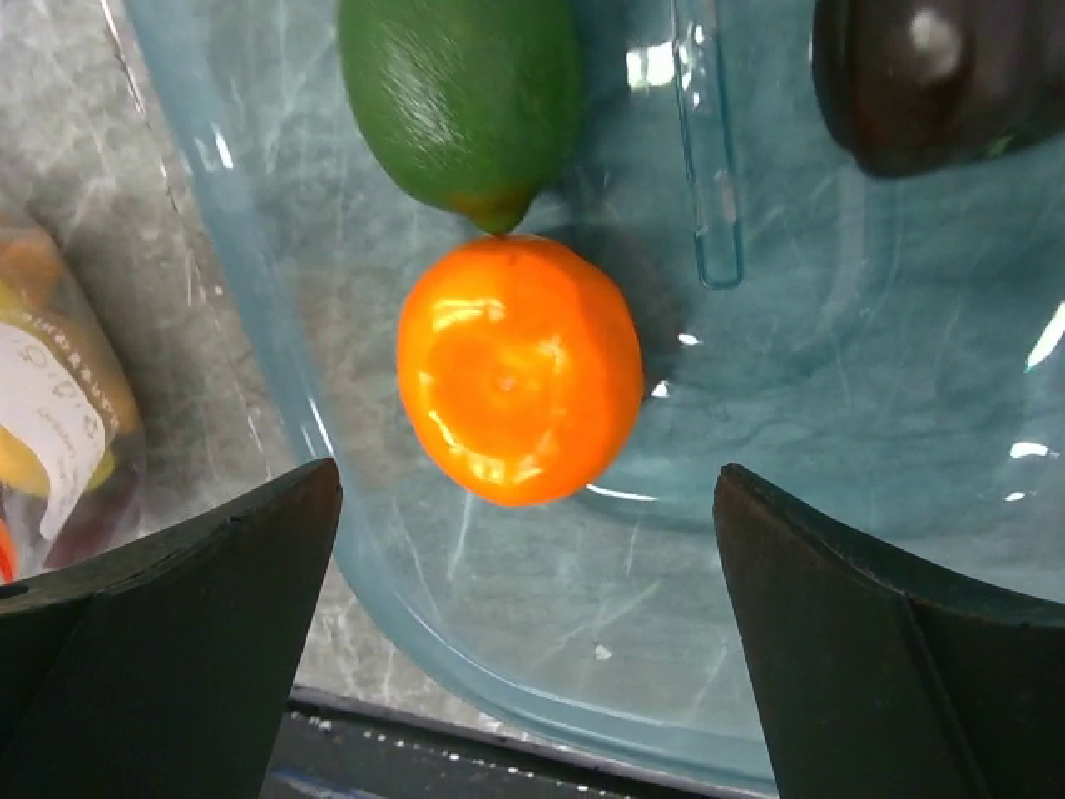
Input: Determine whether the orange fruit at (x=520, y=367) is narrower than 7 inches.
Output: Yes.
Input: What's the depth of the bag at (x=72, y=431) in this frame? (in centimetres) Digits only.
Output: 25.1
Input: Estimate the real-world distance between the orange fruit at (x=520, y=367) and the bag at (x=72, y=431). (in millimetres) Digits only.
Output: 190
